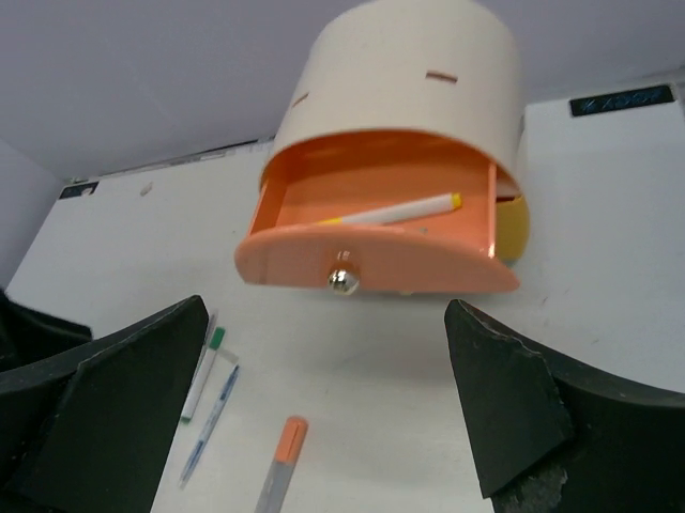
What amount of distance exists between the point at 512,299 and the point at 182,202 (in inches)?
22.17

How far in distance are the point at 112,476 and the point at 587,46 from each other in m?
0.653

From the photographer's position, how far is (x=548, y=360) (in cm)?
9.1

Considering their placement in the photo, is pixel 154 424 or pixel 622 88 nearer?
pixel 154 424

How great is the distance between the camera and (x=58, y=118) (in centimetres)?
78.1

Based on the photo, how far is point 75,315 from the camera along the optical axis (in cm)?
68.5

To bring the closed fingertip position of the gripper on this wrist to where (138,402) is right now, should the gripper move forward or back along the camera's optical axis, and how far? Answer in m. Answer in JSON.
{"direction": "back", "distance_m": 0.048}

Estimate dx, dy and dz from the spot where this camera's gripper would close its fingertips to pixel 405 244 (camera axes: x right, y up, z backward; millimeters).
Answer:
(43, 27, -96)

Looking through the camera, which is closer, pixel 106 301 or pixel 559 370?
pixel 559 370

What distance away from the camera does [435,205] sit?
31.2cm

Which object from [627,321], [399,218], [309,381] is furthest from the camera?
[309,381]

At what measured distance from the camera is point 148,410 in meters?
0.107

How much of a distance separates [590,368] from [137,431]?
10.4 centimetres

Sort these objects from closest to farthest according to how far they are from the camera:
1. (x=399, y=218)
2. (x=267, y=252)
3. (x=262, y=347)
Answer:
1. (x=267, y=252)
2. (x=399, y=218)
3. (x=262, y=347)

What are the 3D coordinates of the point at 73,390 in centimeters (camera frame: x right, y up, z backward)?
(-5.0, -2.4, -7.6)

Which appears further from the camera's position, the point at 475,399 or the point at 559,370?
the point at 475,399

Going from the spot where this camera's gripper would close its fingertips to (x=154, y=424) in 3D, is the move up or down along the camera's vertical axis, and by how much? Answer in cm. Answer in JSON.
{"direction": "down", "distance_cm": 2.6}

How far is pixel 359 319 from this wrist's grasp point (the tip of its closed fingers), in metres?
0.352

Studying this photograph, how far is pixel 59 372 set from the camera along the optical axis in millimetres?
81

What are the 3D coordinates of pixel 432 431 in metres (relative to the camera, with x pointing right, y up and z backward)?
(0.088, -0.165, -0.408)

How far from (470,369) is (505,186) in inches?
8.22

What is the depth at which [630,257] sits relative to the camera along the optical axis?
1.383 ft

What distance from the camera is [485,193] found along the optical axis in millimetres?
302

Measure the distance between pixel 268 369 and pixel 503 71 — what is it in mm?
397

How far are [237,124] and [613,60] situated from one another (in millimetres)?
580

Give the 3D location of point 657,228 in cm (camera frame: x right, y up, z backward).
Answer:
(32.4, 3.6, -42.7)

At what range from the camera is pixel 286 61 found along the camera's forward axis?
619mm
